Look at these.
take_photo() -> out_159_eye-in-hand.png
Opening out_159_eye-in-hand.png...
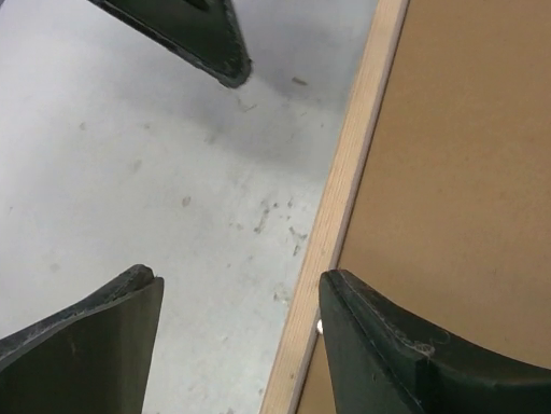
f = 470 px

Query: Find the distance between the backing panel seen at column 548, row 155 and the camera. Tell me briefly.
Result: Maybe 236 mm.
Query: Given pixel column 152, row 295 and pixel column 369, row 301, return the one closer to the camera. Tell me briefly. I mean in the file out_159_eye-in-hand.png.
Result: Pixel column 369, row 301 is closer to the camera.
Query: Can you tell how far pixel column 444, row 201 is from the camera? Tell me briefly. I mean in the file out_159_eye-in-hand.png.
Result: It's roughly 247 mm from the lens.
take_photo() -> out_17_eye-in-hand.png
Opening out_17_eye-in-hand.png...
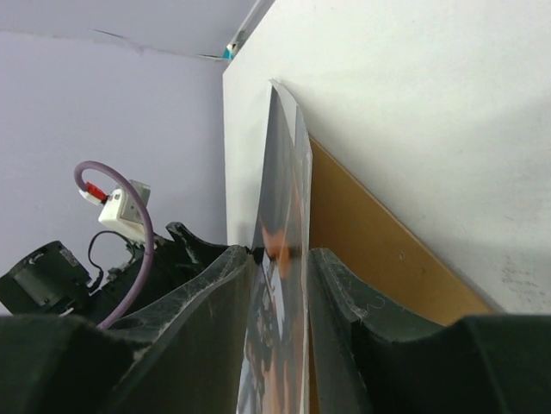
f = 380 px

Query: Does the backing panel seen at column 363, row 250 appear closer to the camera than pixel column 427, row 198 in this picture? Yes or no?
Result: No
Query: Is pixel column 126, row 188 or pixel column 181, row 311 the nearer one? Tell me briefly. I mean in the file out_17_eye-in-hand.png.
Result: Pixel column 181, row 311 sits closer.
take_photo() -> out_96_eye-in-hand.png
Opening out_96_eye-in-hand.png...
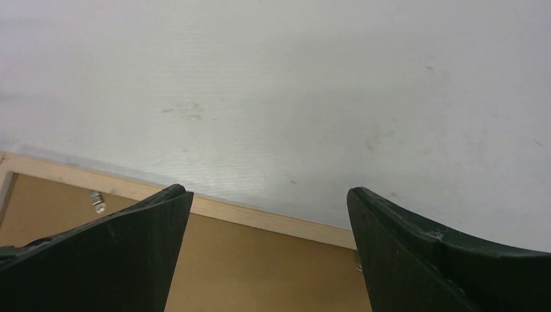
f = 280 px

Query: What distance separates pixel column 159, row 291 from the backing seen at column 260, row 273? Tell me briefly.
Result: I'd say 142 mm.
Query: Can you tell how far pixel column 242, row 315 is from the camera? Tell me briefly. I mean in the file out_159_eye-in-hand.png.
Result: 278 mm.
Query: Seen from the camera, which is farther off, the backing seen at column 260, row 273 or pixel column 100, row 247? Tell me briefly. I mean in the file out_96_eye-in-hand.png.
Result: The more distant is the backing seen at column 260, row 273.
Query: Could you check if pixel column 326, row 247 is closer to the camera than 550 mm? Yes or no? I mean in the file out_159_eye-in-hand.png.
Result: Yes
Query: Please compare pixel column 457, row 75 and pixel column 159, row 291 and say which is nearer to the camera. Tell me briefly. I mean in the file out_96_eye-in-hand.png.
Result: Pixel column 159, row 291, I think.
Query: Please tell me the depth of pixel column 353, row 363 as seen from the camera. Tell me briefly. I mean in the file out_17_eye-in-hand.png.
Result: 62 mm.
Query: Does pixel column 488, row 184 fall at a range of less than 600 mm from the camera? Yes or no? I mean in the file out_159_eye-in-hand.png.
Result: Yes
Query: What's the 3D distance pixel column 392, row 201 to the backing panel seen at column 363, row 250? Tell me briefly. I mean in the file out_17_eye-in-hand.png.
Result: I'd say 41 mm.
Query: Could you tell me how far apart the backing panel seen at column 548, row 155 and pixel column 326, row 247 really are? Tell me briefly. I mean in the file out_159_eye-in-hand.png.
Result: Roughly 117 mm.
